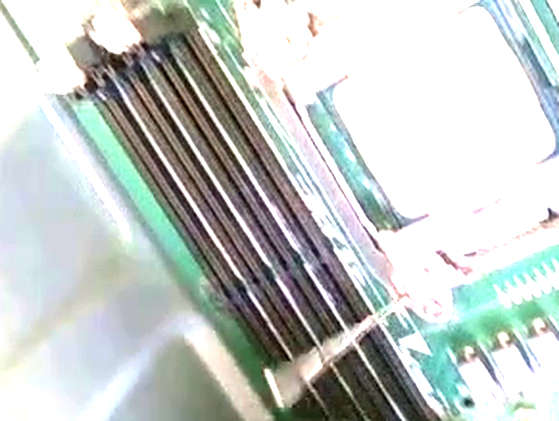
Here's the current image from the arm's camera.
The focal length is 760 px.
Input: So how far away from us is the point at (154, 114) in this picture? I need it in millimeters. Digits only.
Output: 205
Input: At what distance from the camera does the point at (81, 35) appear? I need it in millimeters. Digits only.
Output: 189
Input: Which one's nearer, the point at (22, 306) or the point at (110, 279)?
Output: point at (22, 306)
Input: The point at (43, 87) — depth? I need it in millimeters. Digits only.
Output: 212
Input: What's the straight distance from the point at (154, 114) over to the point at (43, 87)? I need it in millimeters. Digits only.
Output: 34
